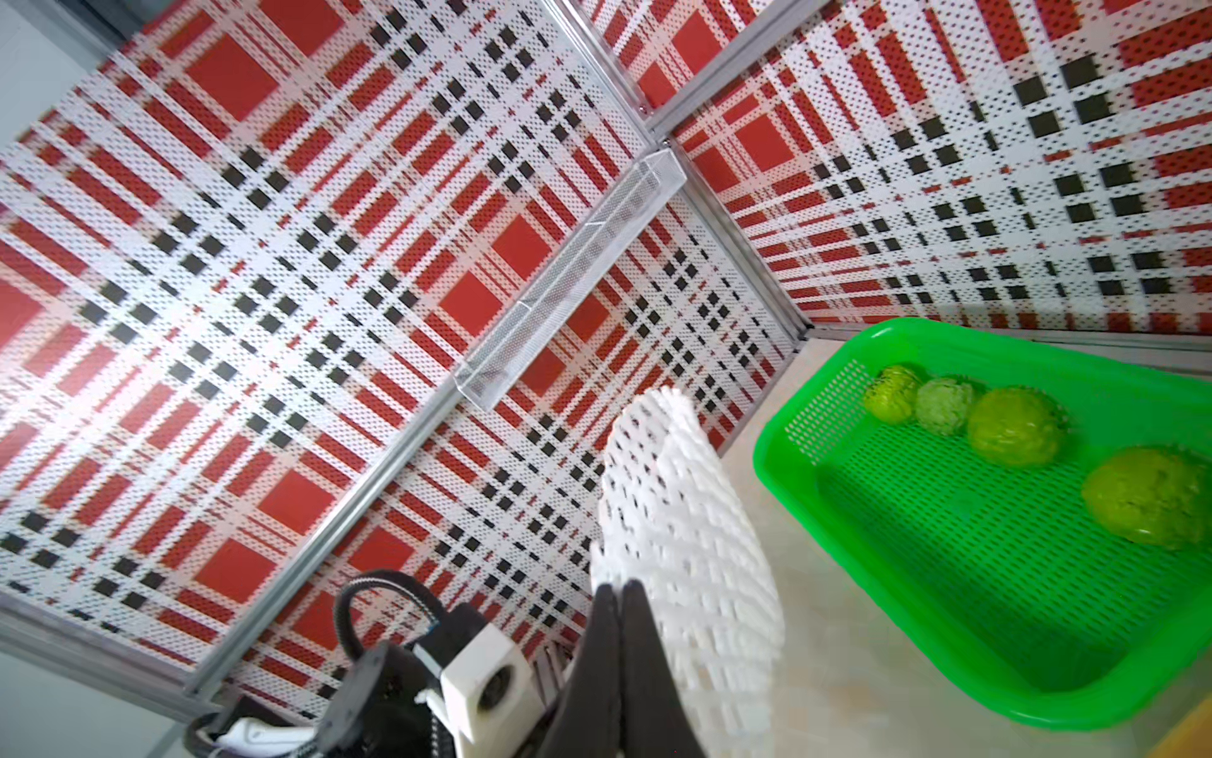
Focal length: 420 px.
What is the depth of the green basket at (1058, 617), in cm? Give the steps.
True span ≈ 29.5 cm
Opposite edges: (952, 682), (1029, 341)
Span in the image = √((1029 - 952)² + (682 - 341)²) = 350 px
Depth = focal length × true span / span in the image = 420 × 29.5 / 350 = 35.4 cm
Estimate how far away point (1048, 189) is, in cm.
41.7
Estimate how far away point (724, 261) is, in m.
0.813
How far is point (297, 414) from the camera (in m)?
0.596
